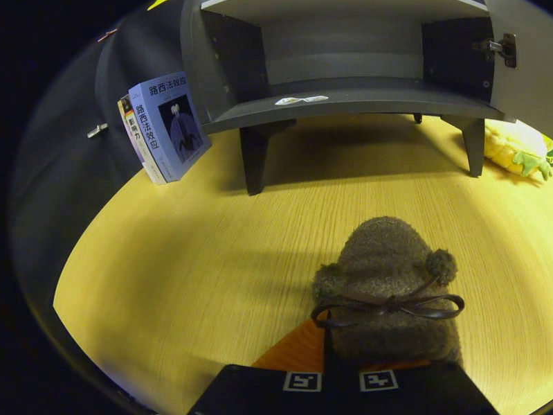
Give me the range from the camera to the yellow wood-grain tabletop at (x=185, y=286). It's about 0.219 metres away.
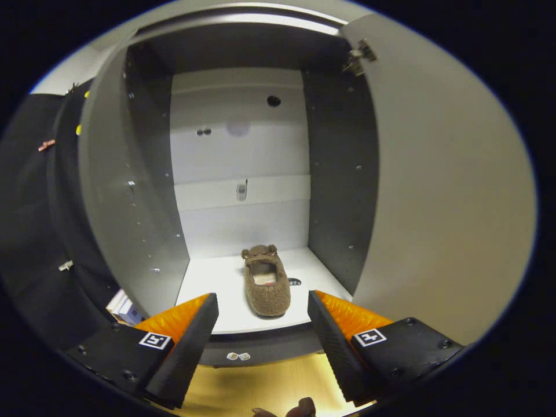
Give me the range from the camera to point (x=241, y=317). It's about 0.270 metres away.
